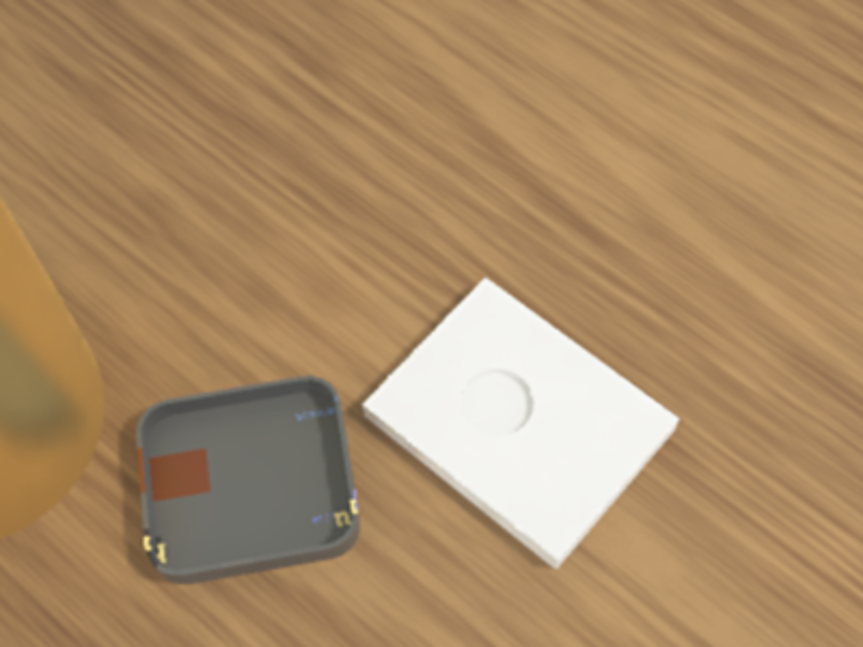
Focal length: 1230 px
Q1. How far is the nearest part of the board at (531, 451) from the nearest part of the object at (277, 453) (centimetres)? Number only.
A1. 0.7

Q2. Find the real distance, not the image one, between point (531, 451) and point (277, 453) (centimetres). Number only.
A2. 8.1

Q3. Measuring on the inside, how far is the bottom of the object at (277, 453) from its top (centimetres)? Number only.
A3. 0.9

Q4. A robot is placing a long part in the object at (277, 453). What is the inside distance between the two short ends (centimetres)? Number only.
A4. 6.2

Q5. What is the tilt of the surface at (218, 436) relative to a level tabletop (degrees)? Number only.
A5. 0

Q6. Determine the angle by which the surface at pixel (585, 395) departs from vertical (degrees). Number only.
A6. 90

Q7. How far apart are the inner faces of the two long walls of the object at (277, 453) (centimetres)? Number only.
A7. 5.5

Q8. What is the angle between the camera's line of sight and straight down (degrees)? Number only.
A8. 28

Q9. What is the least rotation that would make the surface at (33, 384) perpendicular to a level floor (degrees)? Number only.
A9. 1

